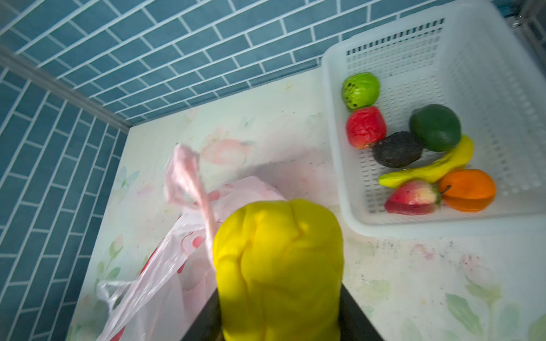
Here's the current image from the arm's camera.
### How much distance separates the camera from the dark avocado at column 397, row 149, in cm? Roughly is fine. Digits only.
33

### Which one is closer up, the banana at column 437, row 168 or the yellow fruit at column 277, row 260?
yellow fruit

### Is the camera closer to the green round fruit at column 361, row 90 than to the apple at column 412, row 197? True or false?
false

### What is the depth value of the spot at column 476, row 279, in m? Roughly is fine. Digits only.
0.28

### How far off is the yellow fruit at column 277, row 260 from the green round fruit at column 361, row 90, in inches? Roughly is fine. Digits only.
15

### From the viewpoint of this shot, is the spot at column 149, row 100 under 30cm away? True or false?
false

